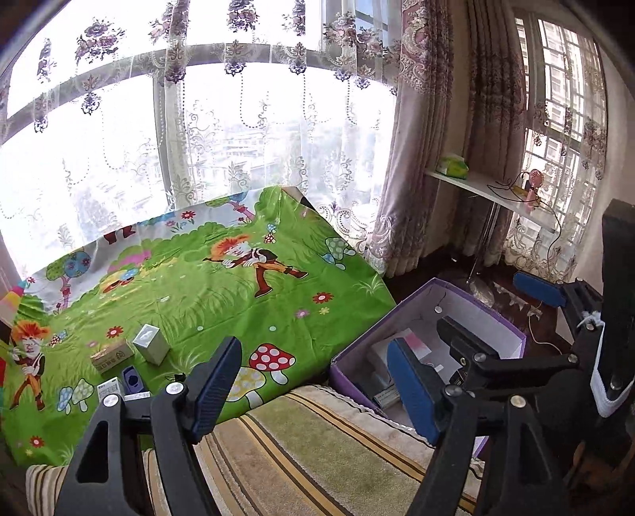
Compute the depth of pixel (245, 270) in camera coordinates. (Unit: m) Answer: 0.496 m.
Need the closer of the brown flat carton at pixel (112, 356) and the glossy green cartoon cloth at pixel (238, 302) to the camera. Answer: The brown flat carton.
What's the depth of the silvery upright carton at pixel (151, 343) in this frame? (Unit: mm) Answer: 280 mm.
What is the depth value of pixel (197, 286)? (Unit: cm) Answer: 45.1 cm.
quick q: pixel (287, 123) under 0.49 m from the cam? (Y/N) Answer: N.
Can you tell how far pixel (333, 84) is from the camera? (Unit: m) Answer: 0.759 m.
